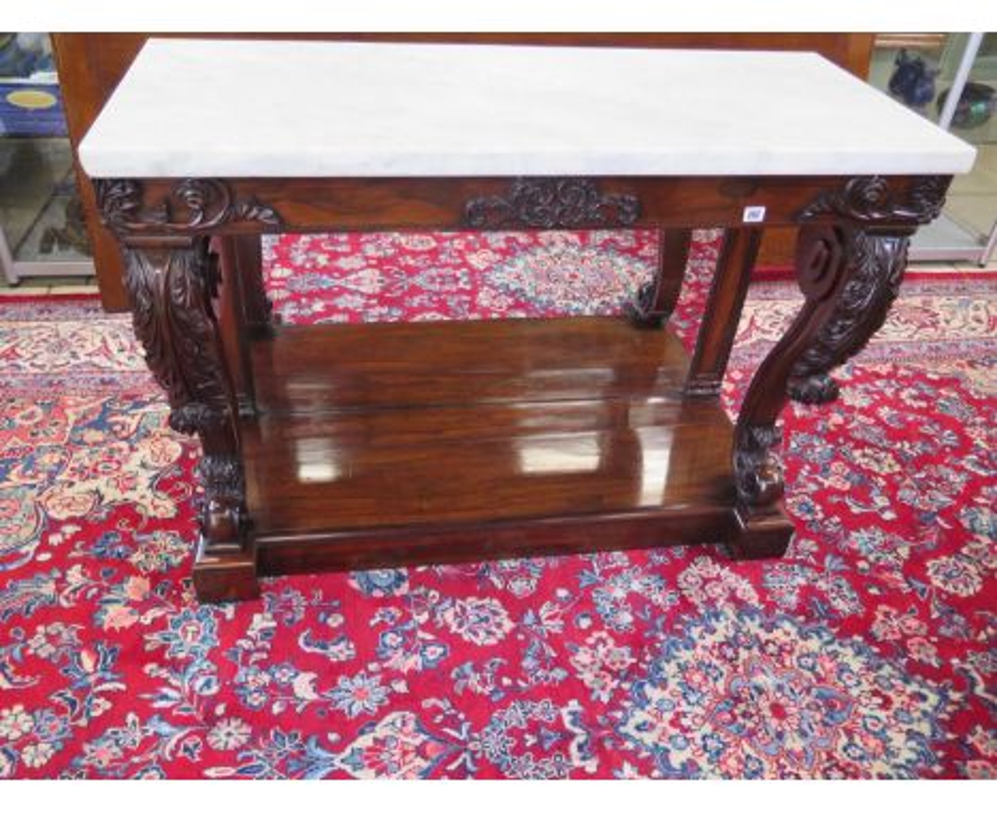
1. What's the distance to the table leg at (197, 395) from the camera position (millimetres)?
I'd estimate 2079 mm.
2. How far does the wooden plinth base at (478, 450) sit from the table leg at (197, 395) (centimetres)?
I'd say 61.6 cm.
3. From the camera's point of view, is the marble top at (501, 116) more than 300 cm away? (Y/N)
N
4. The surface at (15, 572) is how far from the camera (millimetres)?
2326 mm or so.
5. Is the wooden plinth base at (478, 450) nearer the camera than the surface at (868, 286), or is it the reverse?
The surface at (868, 286) is closest.
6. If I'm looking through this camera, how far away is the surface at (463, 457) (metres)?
The surface at (463, 457) sits about 2.480 m away.
